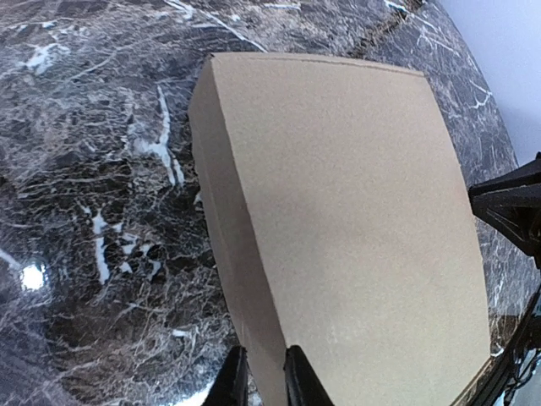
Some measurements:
L/R of the cardboard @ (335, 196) w.r.t. gripper = right
vertical gripper jog to the cardboard in wrist frame (metres; positive means down) = -0.035
fingers to the cardboard forward along the tool axis (metres) = 0.063
